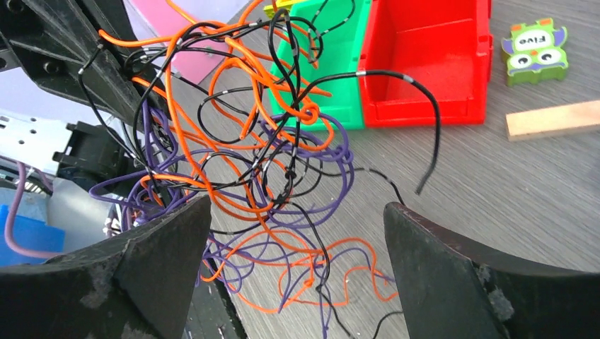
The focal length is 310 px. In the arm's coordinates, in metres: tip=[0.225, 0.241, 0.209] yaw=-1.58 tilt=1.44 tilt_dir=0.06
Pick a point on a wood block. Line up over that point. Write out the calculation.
Wood block: pixel (561, 120)
Spot straight below the gripper: (386, 279)
Error right in the image ≈ 0.180 m
Error up in the image ≈ 0.121 m
Image right, in the arm's axes = (cos(yaw), sin(yaw)) = (cos(-1.58), sin(-1.58)) = (-0.009, -1.000)
Image up, in the arm's axes = (-sin(yaw), cos(yaw)) = (1.000, -0.009)
Move = error right × image right + error up × image up = 0.180 × (-0.009, -1.000) + 0.121 × (1.000, -0.009) = (0.119, -0.181) m
Goal = tip + move = (0.225, 0.241) + (0.119, -0.181) = (0.344, 0.060) m
Length of the move = √(0.119² + (-0.181)²) = 0.217 m
Lined up before the move (within 0.02 m)? 0.217 ≥ 0.02, so no
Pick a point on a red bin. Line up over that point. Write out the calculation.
Red bin: pixel (428, 37)
Spot straight below the gripper: (386, 279)
Error right in the image ≈ 0.098 m
Error up in the image ≈ 0.295 m
Image right, in the arm's axes = (cos(yaw), sin(yaw)) = (cos(-1.58), sin(-1.58)) = (-0.009, -1.000)
Image up, in the arm's axes = (-sin(yaw), cos(yaw)) = (1.000, -0.009)
Move = error right × image right + error up × image up = 0.098 × (-0.009, -1.000) + 0.295 × (1.000, -0.009) = (0.294, -0.101) m
Goal = tip + move = (0.225, 0.241) + (0.294, -0.101) = (0.519, 0.140) m
Length of the move = √(0.294² + (-0.101)²) = 0.311 m
Lined up before the move (within 0.02 m)? 0.311 ≥ 0.02, so no
